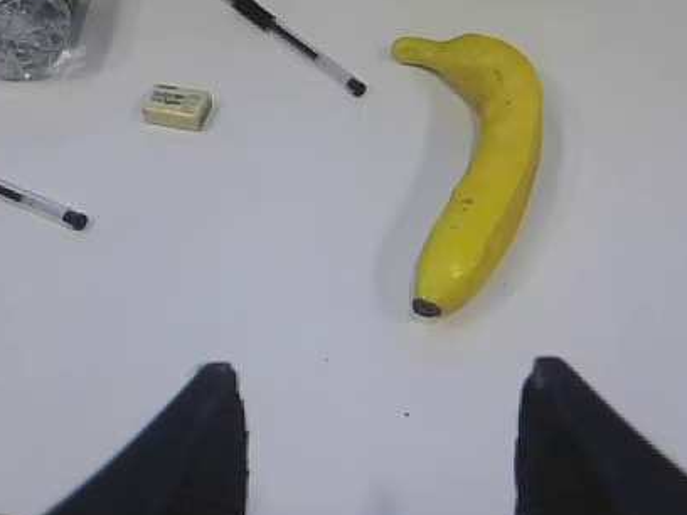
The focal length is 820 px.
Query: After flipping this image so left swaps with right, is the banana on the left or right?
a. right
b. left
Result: b
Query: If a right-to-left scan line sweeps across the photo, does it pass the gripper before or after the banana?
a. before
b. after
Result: b
